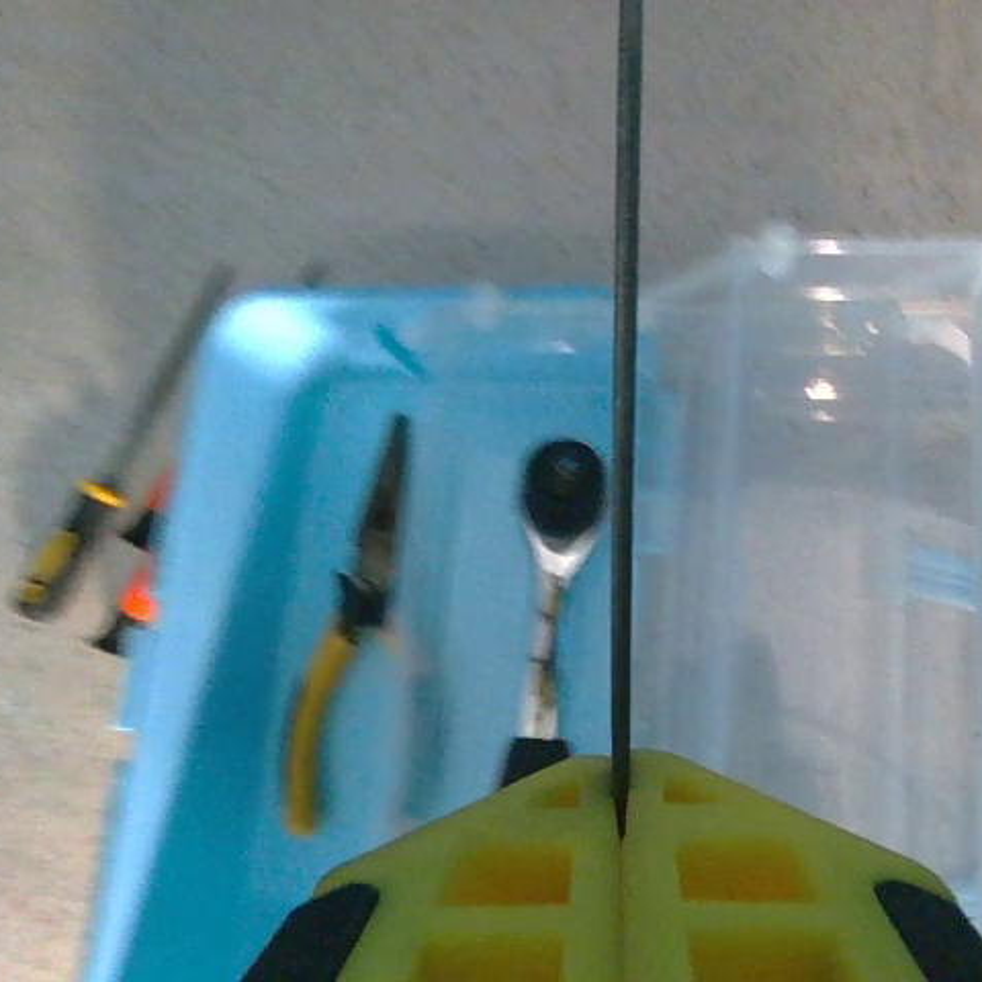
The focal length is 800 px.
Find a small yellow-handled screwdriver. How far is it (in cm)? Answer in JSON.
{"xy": [41, 592], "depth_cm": 32.7}
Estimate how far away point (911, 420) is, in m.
0.303
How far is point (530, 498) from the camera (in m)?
0.221
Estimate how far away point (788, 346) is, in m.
0.316
